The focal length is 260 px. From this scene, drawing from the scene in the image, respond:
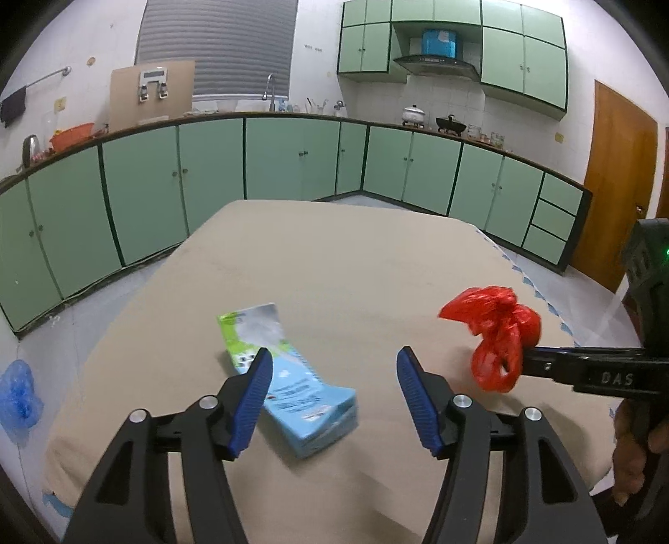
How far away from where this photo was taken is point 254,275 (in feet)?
0.944

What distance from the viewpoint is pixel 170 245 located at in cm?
124.9

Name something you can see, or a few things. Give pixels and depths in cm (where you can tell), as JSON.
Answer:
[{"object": "blue plastic bag", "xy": [18, 395]}, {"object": "table", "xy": [334, 259], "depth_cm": 33.4}, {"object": "brown door", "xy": [614, 184]}]

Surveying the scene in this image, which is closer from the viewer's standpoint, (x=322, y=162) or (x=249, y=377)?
(x=249, y=377)

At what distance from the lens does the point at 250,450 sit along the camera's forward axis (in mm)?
130

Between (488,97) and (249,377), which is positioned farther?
(488,97)

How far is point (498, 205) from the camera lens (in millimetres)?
1702

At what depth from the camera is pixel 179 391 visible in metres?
0.156

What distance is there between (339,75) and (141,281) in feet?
9.029

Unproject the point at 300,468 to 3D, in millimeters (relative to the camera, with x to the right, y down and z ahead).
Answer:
(-21, 111, 125)

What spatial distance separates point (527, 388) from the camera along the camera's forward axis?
174 mm

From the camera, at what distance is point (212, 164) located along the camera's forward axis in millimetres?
1235

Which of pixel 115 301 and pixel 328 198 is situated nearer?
pixel 115 301

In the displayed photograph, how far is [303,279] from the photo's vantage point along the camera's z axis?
0.947 ft

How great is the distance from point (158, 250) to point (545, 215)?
2700 millimetres

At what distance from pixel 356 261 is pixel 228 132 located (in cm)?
138.1

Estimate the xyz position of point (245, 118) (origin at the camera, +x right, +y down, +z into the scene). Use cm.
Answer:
(-53.6, -100.2, 123.6)

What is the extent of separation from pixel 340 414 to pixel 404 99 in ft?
9.952
